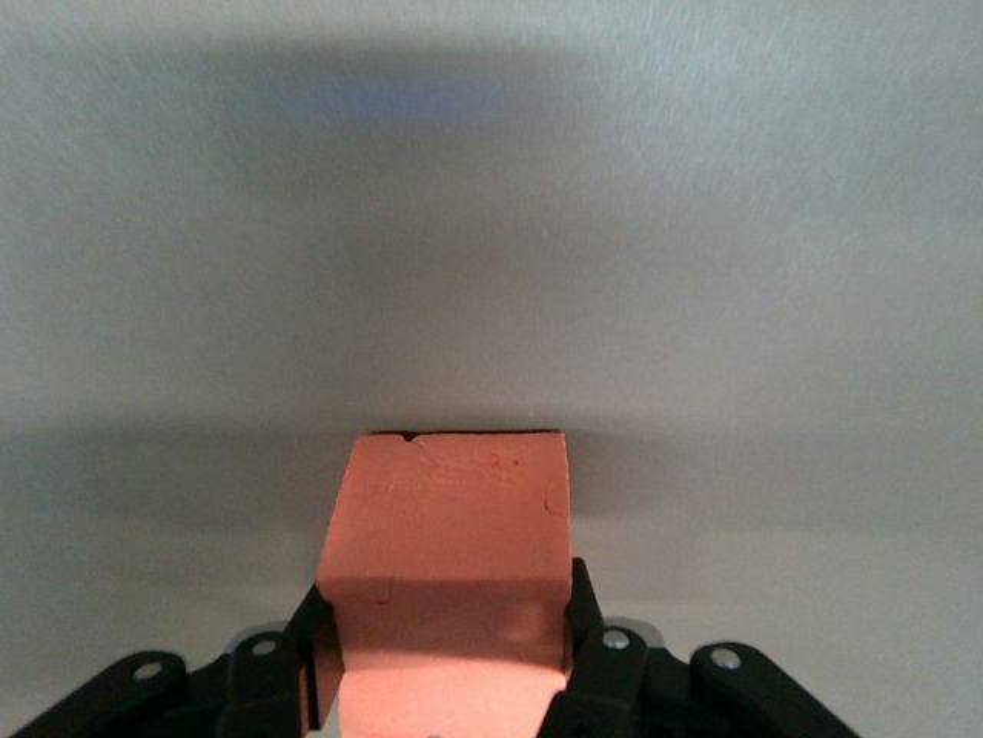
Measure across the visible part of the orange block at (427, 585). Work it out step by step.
Physical size ≈ 5.6 cm
Edge pixels: (318, 585), (570, 585)
Size in pixels = 570 - 318 = 252 px
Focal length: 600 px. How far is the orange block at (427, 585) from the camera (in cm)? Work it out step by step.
Depth = focal length * physical size / size in pixels = 600 * 5.6 / 252 = 13.3 cm
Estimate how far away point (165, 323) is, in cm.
16.5
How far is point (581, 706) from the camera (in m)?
0.089
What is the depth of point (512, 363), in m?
0.168
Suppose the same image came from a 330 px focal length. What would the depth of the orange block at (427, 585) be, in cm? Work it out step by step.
Depth = focal length * physical size / size in pixels = 330 * 5.6 / 252 = 7.3 cm
